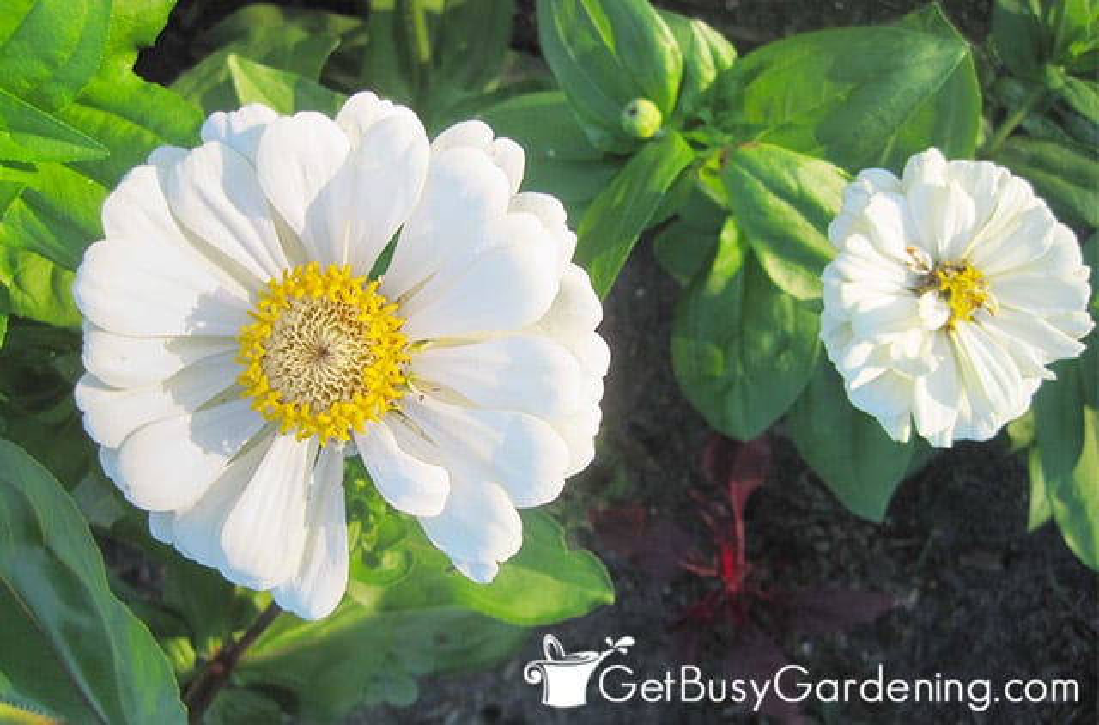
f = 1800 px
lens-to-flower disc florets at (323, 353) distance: 11 inches
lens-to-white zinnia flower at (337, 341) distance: 11 inches
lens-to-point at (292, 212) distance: 11 inches
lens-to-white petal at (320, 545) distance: 11 inches
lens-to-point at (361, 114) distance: 11 inches
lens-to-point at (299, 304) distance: 11 inches
